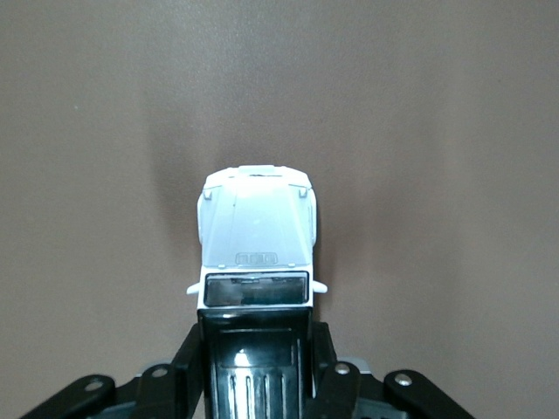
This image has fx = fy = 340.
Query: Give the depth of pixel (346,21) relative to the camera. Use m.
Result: About 0.154 metres.
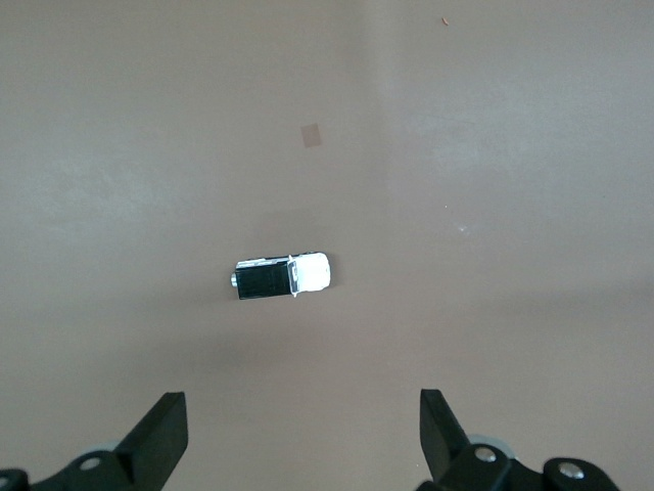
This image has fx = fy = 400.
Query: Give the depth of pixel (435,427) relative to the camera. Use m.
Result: About 0.124 metres.
